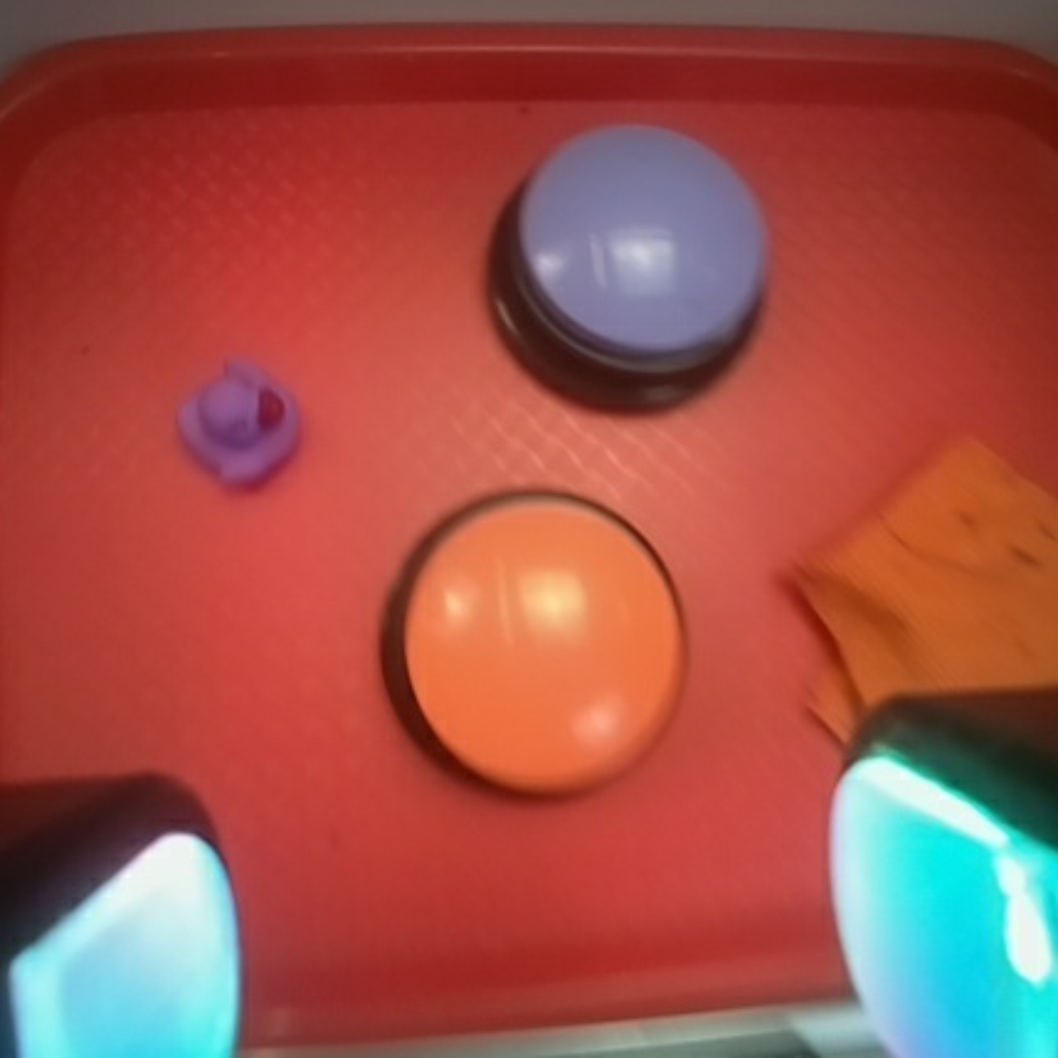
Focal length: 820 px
The width across the orange-domed button at x=531, y=627 works out to 0.080 m.
The breadth of the tiny purple rubber duck at x=242, y=418 is about 0.032 m.
To grasp the purple button at x=642, y=233, the gripper must open about 0.072 m.
